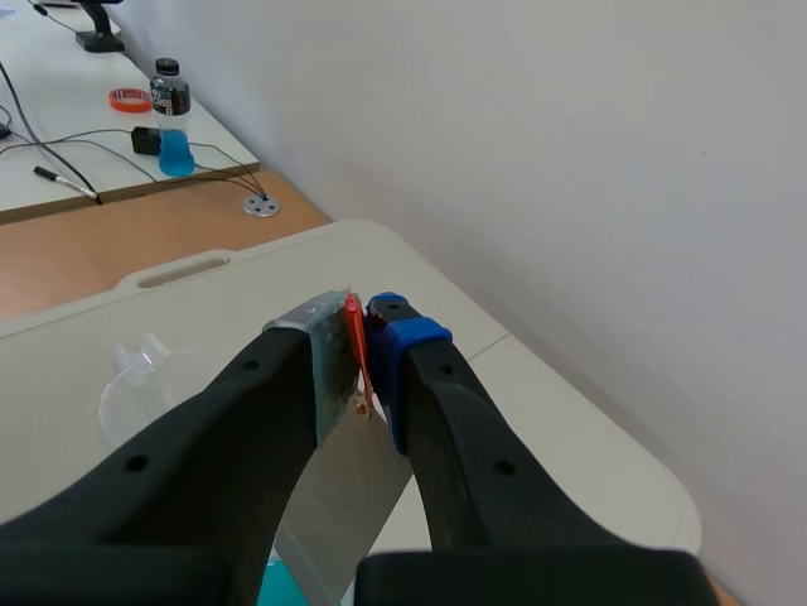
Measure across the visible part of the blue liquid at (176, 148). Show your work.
Real size ≈ 9.1 cm
Edges: (176, 130), (176, 176)
Size in the image = 176 − 130 = 46 px
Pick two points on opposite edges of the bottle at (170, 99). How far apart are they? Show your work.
Real size ≈ 22.4 cm
Edges: (166, 59), (180, 175)
Size in the image = √((180 − 166)² + (175 − 59)²) = 117 px
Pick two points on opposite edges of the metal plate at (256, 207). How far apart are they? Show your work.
Real size ≈ 7.2 cm
Edges: (244, 203), (278, 209)
Size in the image = √((278 − 244)² + (209 − 203)²) = 35 px
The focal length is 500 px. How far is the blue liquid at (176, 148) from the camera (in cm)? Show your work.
Distance = focal length × real size ÷ size in the image = 500 × 9.1 ÷ 46 = 98.9 cm
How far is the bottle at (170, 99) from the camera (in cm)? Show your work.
Distance = focal length × real size ÷ size in the image = 500 × 22.4 ÷ 117 = 95.7 cm
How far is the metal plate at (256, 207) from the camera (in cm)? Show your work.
Distance = focal length × real size ÷ size in the image = 500 × 7.2 ÷ 35 = 102.9 cm
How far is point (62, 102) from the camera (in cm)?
111.0
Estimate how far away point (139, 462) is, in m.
0.07
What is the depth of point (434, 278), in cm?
64.0
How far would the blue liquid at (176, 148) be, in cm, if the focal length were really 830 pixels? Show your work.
Distance = focal length × real size ÷ size in the image = 830 × 9.1 ÷ 46 = 164.2 cm
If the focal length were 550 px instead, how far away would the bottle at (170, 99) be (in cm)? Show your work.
Distance = focal length × real size ÷ size in the image = 550 × 22.4 ÷ 117 = 105.3 cm
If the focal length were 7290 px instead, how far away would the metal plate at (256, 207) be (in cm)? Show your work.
Distance = focal length × real size ÷ size in the image = 7290 × 7.2 ÷ 35 = 1499.7 cm
